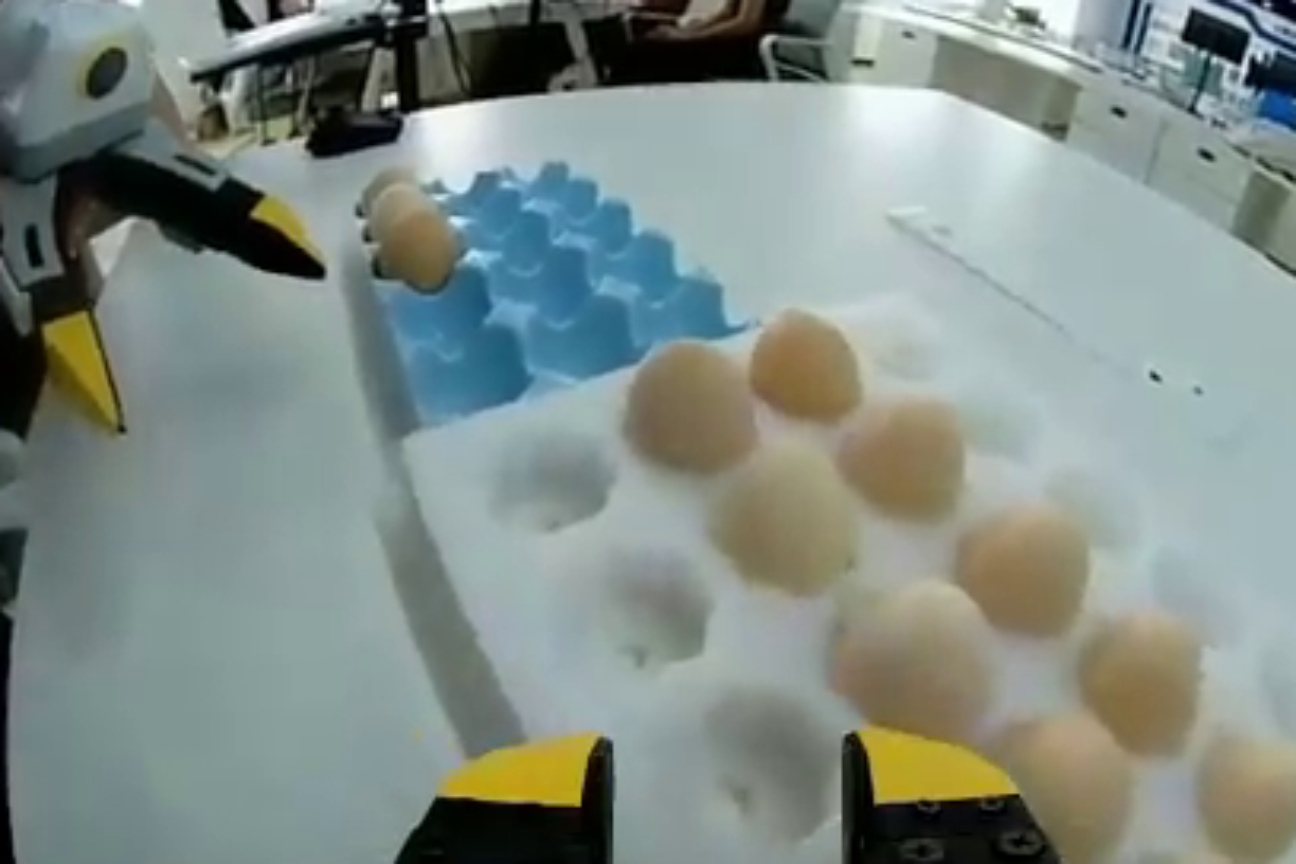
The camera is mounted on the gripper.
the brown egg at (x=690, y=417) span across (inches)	1.6
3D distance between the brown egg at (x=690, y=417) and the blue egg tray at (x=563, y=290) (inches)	4.9
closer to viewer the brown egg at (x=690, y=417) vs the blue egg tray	brown egg
